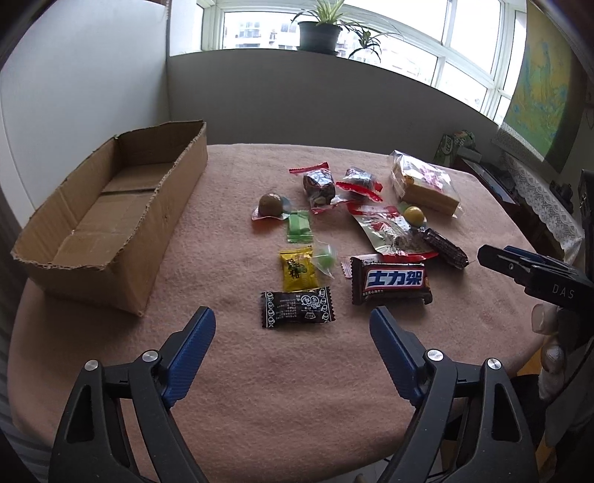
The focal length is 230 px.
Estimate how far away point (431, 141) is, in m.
0.775
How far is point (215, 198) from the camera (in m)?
0.241
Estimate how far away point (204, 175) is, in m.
0.273
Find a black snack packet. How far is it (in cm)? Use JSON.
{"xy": [304, 305], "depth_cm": 15.4}
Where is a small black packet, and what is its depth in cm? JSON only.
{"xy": [452, 253], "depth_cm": 19.1}
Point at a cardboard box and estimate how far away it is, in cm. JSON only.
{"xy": [95, 242], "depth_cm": 17.2}
